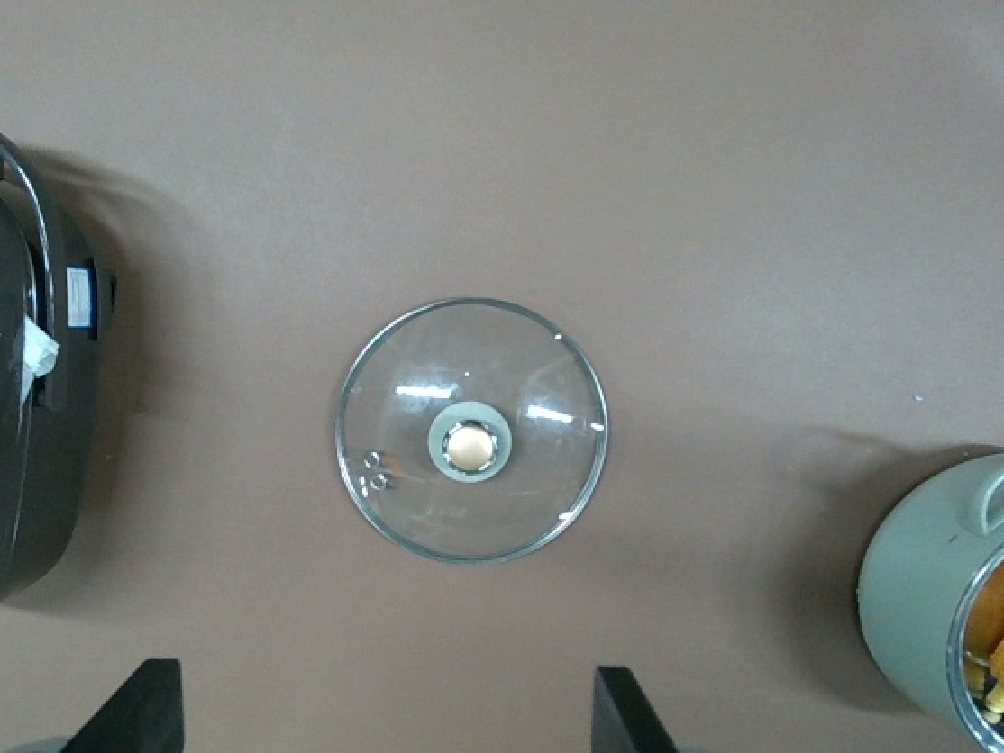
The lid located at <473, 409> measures 242 millimetres across.
